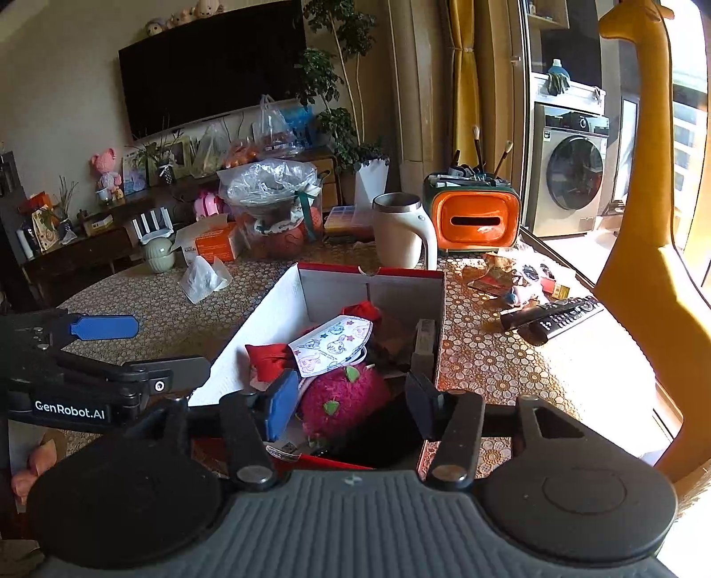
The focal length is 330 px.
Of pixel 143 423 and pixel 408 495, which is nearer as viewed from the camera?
pixel 408 495

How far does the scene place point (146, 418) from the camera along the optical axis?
0.076 meters

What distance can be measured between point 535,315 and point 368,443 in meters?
0.303

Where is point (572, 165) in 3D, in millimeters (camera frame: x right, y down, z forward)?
(1137, -811, 1371)

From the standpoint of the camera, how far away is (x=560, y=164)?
1385 millimetres

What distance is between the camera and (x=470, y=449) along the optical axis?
68 mm

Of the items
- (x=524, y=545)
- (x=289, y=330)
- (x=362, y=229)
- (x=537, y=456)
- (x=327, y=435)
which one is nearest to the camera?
(x=524, y=545)

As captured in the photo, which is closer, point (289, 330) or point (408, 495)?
point (408, 495)

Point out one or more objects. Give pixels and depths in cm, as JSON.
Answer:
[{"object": "box", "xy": [267, 329], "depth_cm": 38.8}, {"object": "plush fruit", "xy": [342, 400], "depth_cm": 30.6}]

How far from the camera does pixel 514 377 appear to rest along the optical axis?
37.8cm

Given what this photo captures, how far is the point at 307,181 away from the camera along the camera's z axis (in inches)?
24.04

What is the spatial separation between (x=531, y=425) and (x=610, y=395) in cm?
35.6

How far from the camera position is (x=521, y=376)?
1.230 feet

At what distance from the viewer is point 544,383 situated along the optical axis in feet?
1.170

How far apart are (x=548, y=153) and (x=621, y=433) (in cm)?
163.0

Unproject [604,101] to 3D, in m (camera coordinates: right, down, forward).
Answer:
(1.148, -1.015, 0.979)

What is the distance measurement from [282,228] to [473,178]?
1.323 feet

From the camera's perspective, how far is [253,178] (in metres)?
0.584
